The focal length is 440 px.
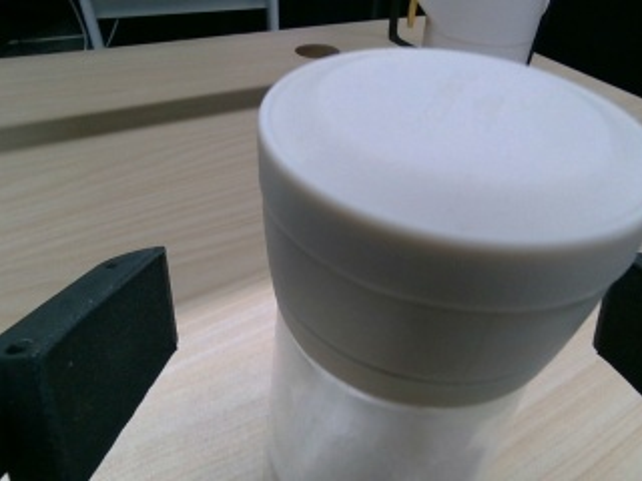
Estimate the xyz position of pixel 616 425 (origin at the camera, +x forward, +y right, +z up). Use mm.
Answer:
(179, 128, -80)

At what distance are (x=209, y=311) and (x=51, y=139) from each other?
0.734 feet

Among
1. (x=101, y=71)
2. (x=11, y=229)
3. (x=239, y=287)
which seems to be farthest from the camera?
(x=101, y=71)

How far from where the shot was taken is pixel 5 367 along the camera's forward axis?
0.06m

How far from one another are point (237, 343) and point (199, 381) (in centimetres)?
2.4

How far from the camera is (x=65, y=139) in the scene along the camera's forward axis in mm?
344

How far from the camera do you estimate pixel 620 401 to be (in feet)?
0.62

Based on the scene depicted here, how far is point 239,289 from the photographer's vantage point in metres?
0.23

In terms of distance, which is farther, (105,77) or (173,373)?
(105,77)

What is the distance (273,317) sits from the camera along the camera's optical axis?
0.721 ft

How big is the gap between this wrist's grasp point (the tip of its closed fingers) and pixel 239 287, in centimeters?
13.6

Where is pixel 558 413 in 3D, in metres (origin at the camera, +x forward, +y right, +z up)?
(0.184, 0.104, -0.076)

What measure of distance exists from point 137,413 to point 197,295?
0.216 feet

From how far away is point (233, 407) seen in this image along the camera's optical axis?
7.22 inches

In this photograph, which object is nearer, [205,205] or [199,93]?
[205,205]

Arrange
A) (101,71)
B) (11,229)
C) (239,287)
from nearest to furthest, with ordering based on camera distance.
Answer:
1. (239,287)
2. (11,229)
3. (101,71)

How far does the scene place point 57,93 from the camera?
1.324ft

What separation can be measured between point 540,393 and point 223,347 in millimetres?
147

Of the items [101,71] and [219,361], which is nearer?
[219,361]

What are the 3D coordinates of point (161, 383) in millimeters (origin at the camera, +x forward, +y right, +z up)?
(190, -68, -62)

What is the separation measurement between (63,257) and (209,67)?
11.70 inches

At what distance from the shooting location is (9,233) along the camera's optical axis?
0.852ft

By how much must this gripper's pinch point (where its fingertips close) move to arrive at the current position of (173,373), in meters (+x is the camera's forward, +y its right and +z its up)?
(0.081, -0.080, -0.051)

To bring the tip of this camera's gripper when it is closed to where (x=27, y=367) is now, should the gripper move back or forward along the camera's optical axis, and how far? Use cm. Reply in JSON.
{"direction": "back", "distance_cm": 5.4}

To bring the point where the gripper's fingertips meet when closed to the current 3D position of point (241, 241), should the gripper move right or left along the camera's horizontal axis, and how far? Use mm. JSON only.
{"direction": "left", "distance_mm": 63}

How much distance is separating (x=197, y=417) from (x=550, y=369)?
161 mm

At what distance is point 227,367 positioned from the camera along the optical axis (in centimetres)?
19.7
